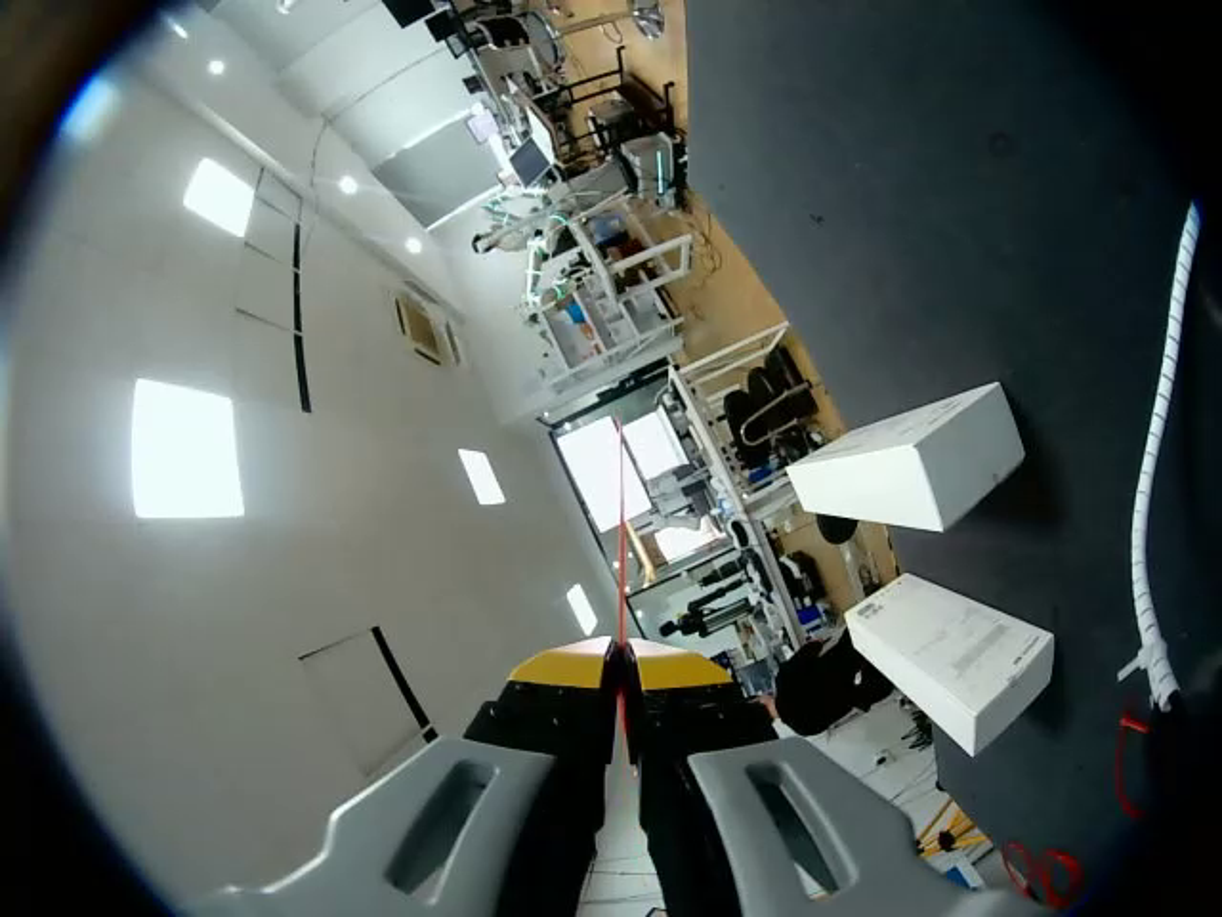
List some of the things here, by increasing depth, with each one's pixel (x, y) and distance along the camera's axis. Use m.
1. white box: [927, 467]; 0.193 m
2. computer monitor: [527, 161]; 1.781 m
3. white metal cart: [598, 319]; 4.531 m

